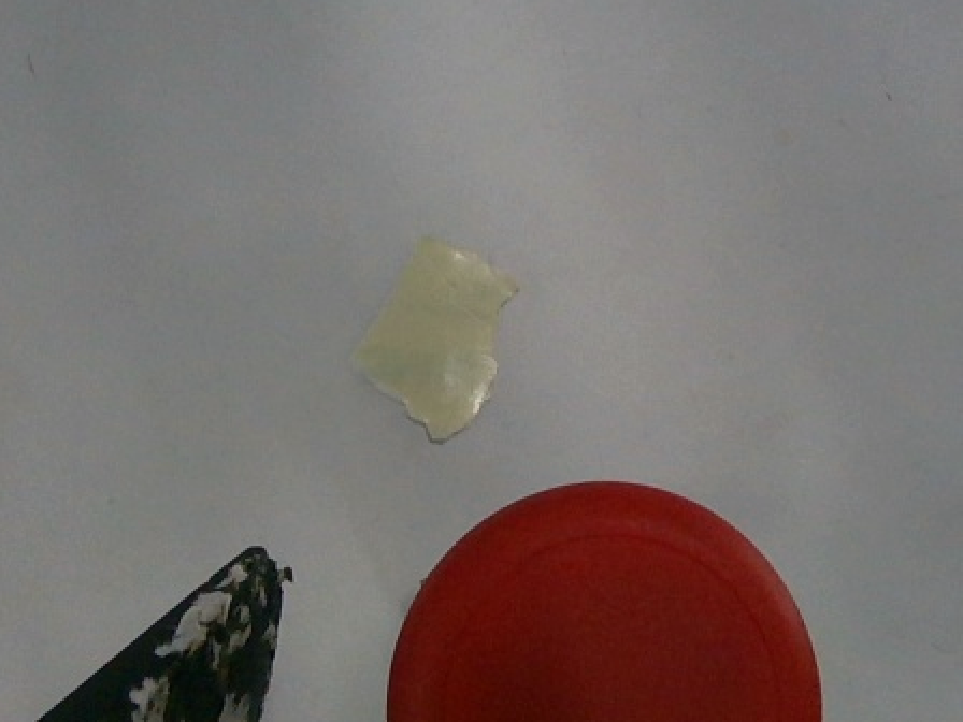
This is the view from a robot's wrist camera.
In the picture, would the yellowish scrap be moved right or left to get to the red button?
right
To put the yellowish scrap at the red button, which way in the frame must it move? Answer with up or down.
down
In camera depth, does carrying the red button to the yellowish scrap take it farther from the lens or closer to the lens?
farther
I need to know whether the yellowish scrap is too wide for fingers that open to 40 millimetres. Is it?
no
